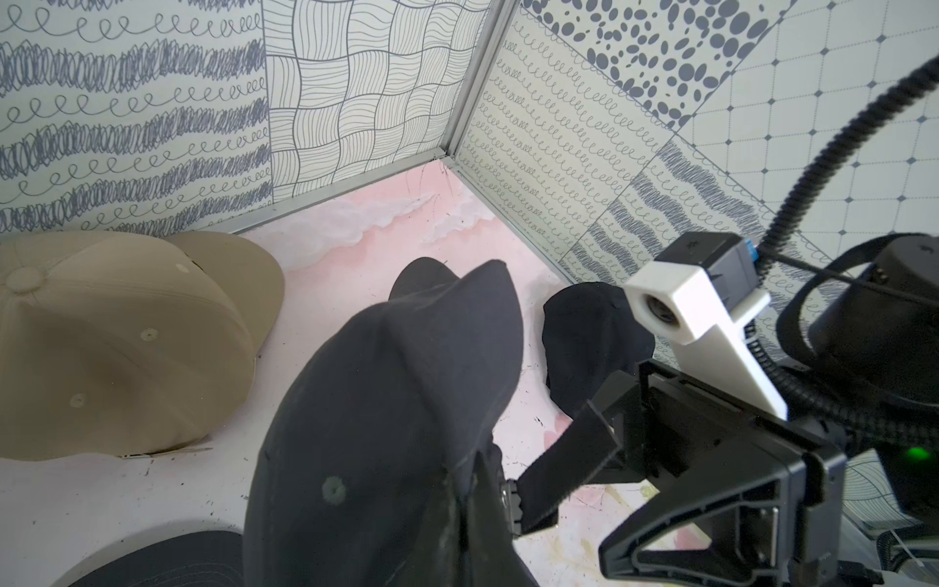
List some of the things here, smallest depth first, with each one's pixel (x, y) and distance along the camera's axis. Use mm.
beige baseball cap: [112, 343]; 227 mm
black cap: [213, 558]; 252 mm
black cap: [591, 332]; 449 mm

